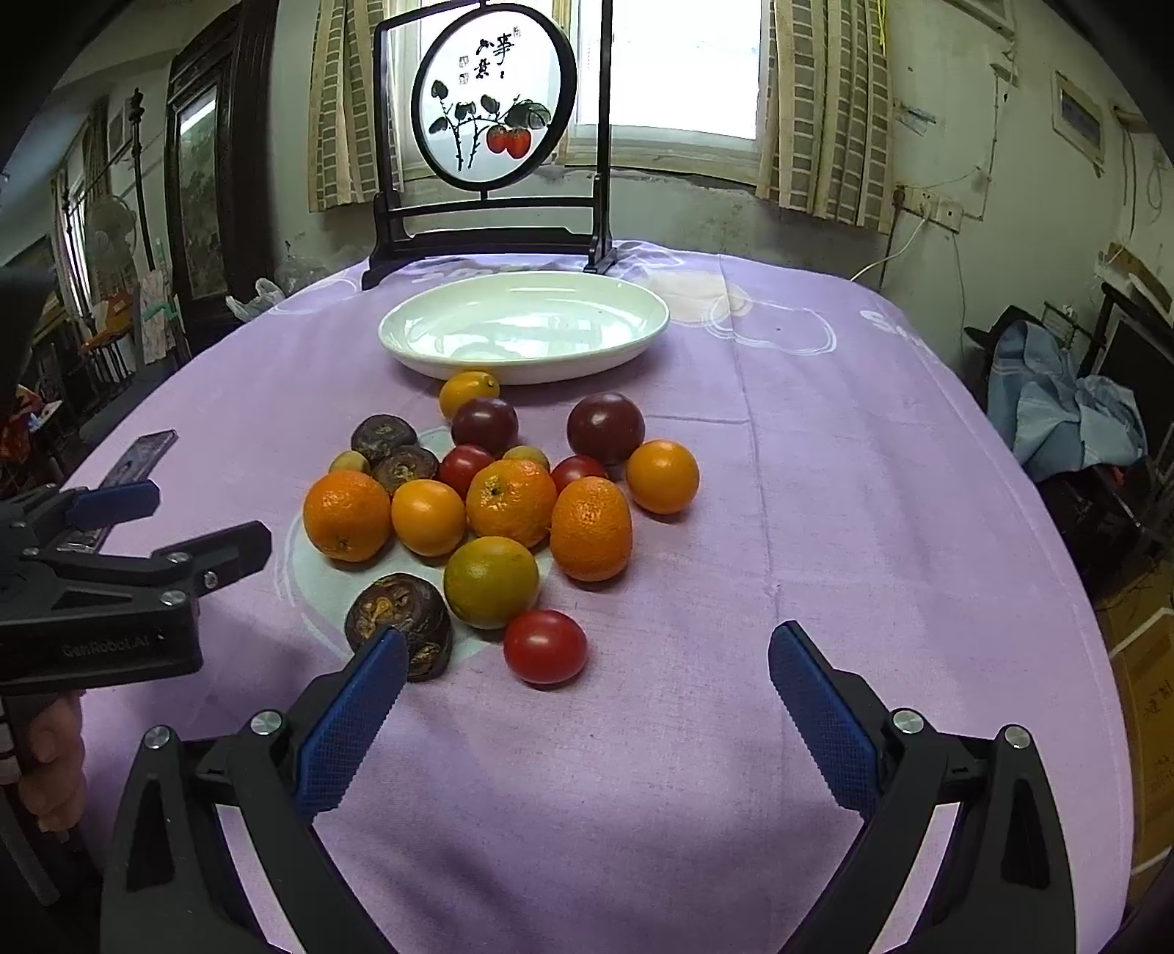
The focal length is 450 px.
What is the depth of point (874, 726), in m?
0.06
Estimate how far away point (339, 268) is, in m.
1.27
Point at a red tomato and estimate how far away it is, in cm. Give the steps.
Position in the image: (545, 646)
Opposite edges: (508, 666), (583, 629)
Size in pixels = sqrt((583 - 508)**2 + (666 - 629)**2) = 84 px
Physical size ~ 3.1 cm
Distance = focal length * physical size / size in pixels = 450 * 3.1 / 84 = 16.6 cm
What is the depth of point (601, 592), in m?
0.20
